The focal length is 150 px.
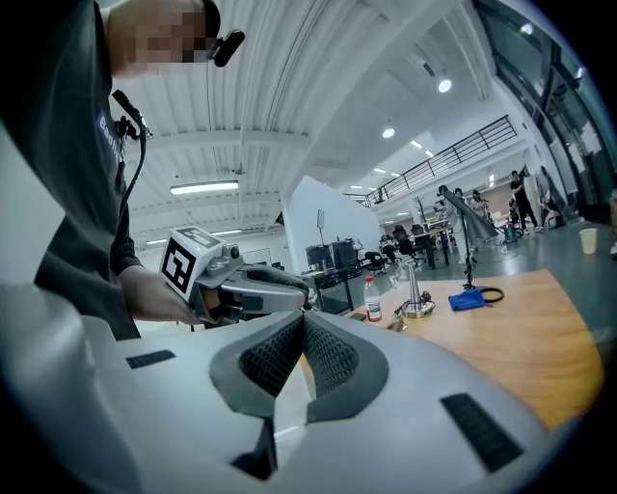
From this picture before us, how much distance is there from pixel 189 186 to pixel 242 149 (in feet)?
4.140

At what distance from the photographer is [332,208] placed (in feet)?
13.726

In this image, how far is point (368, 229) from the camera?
4.639 metres

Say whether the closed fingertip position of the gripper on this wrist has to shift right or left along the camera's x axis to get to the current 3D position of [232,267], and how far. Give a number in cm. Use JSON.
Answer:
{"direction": "left", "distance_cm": 9.9}

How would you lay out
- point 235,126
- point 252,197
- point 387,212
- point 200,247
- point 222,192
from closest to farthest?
point 200,247 < point 235,126 < point 222,192 < point 252,197 < point 387,212

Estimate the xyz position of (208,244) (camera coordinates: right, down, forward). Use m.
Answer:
(-0.131, 0.001, 0.170)

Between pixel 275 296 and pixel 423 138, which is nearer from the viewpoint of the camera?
pixel 275 296

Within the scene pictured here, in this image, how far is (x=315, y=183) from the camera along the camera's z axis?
4067mm

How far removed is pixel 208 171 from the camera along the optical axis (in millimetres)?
2164

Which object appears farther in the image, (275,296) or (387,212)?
(387,212)

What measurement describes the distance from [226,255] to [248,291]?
0.075m

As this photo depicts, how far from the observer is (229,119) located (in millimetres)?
1348

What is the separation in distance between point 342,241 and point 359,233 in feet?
2.704

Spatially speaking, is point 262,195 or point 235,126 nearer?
point 235,126

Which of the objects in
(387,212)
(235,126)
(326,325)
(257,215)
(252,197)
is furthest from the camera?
(387,212)

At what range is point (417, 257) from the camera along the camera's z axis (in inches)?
130.09

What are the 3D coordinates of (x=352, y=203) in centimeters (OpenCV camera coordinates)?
(144.1, -134.0, 455.8)

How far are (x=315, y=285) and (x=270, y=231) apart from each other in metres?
3.460

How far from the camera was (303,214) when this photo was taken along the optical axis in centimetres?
375.1

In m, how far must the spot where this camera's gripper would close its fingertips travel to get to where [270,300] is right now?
0.063

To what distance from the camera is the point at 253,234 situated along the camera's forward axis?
4.604 meters

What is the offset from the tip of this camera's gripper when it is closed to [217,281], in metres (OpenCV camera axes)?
(-0.097, -0.010, 0.042)

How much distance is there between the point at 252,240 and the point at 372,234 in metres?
3.999

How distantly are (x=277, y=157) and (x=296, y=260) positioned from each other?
228.7cm

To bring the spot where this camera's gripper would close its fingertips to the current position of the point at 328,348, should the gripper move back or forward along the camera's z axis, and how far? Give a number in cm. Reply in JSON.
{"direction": "back", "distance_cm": 3.1}

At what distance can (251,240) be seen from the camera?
14.946 feet

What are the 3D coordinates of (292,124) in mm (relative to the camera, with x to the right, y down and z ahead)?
(-222, -1691, 1725)
